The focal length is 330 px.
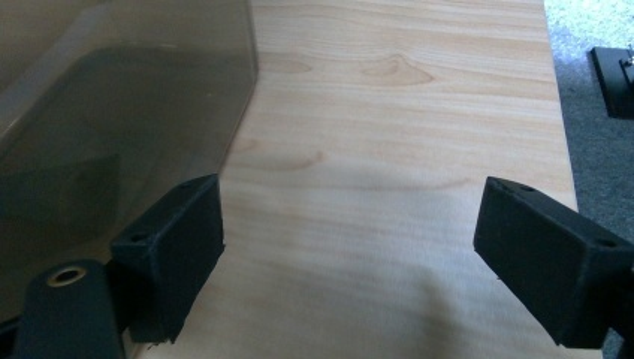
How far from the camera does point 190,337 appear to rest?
0.115 metres

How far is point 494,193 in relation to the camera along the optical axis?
82 mm

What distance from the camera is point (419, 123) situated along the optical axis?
0.159 m

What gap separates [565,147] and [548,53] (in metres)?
0.067

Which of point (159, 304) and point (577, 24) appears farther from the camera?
point (577, 24)

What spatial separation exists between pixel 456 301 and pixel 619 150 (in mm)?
1082

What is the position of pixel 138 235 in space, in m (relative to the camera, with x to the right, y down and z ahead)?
(-0.034, 0.011, 0.062)

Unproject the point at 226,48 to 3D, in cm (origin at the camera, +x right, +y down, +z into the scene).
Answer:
(-5.3, -7.7, 19.2)

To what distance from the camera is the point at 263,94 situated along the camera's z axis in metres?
0.177

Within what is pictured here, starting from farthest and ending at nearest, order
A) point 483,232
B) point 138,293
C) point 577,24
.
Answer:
point 577,24, point 483,232, point 138,293

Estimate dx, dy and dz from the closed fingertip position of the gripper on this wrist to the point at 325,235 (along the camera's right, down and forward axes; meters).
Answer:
(-0.005, 0.016, 0.019)

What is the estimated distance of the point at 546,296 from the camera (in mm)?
67

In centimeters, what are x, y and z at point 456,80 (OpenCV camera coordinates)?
(7.5, -5.3, 17.3)

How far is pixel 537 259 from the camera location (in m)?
0.069

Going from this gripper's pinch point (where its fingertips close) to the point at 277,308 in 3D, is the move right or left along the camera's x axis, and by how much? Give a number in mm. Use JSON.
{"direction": "left", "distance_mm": 23}

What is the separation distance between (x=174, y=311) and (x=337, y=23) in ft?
0.636

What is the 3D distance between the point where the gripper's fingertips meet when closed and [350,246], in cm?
2.6

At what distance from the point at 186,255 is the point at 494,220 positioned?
0.246ft

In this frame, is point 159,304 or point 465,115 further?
point 465,115

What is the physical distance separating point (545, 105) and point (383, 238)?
0.109 metres

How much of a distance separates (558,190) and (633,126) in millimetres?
1111

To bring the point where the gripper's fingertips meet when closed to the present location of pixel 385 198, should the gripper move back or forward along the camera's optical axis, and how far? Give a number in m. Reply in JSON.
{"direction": "forward", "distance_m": 0.026}

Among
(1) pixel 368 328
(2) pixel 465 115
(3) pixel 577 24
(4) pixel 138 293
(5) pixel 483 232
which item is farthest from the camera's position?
(3) pixel 577 24

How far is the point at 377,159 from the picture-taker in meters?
0.149

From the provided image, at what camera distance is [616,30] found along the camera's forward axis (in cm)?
111.4

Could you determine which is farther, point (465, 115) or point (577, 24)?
point (577, 24)

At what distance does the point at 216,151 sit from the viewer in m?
0.158
